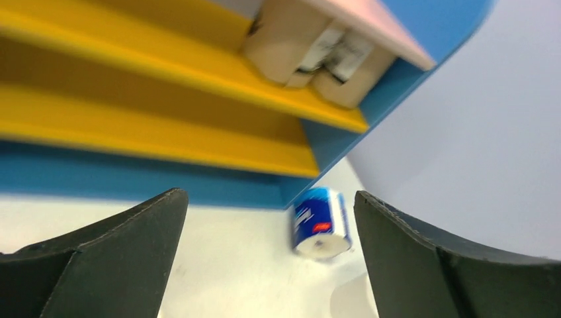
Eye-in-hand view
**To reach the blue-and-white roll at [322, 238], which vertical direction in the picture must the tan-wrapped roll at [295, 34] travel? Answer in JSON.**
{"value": "down"}

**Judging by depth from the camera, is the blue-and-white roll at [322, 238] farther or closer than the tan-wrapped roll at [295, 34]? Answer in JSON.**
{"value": "farther"}

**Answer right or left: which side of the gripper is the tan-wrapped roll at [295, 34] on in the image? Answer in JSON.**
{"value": "right"}

